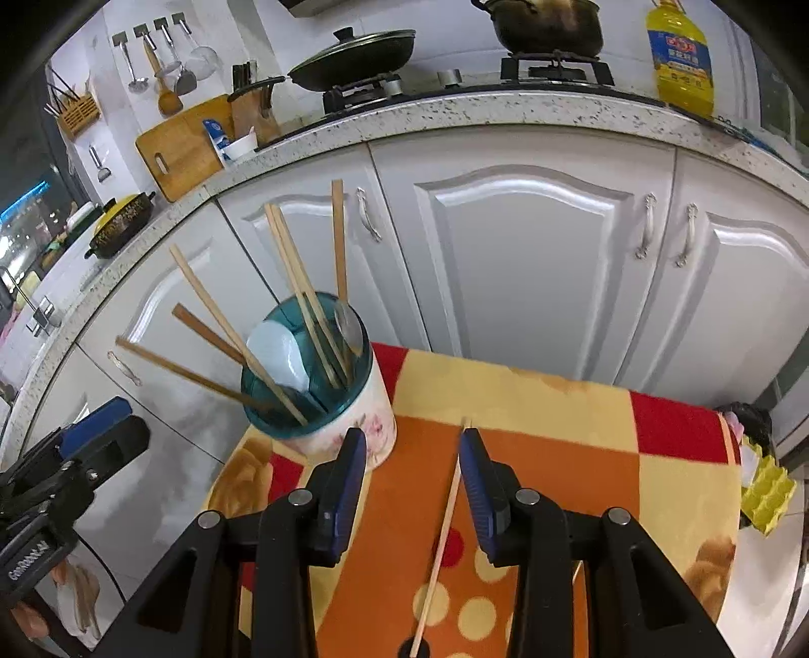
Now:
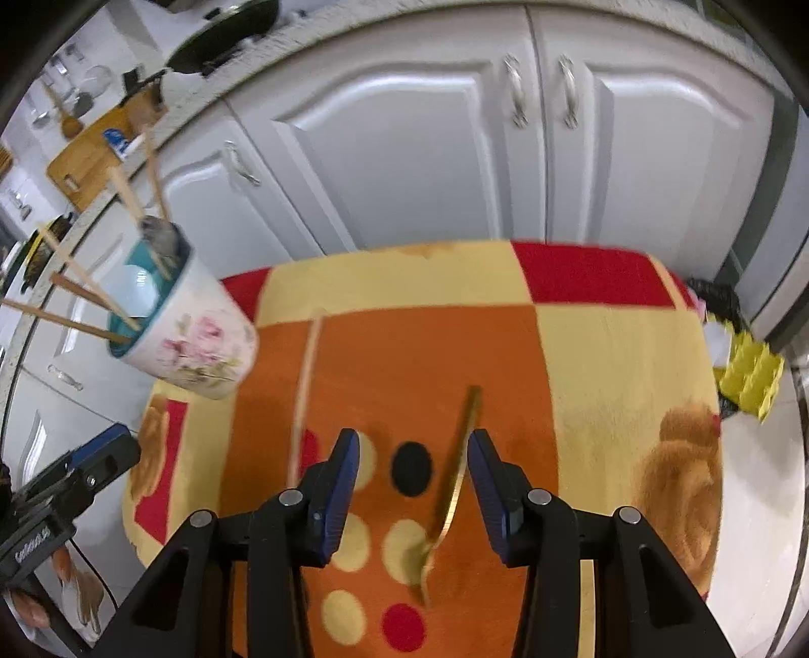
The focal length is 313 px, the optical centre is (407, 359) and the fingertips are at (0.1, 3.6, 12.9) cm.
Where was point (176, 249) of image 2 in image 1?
[363, 345]
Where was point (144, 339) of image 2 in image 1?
[320, 433]
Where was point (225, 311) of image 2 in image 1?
[386, 406]
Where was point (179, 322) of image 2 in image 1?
[356, 421]
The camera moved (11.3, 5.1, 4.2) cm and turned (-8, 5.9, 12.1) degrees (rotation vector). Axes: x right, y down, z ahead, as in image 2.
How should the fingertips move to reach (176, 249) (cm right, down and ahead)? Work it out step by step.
In image 1: (363, 345)
Lens distortion: too large to triangulate
Depth: about 17.6 cm
Right of the camera: about -17.4 cm
Down from the camera: about -8.3 cm
From the fingertips = (right, down, depth) - fingertips = (-17.4, -8.3, 17.6) - (0.1, 3.6, 12.9) = (-17.5, -11.9, 4.7) cm
Between the fingers? no
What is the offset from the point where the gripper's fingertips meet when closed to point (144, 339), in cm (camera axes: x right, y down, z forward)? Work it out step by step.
In image 1: (320, 433)
Lens distortion: too large to triangulate
Depth: about 16.3 cm
Right of the camera: about -18.7 cm
Down from the camera: about -1.4 cm
From the fingertips = (right, down, depth) - fingertips = (-18.7, -1.4, 16.3) - (0.1, 3.6, 12.9) = (-18.8, -5.0, 3.4) cm
Between the fingers? no
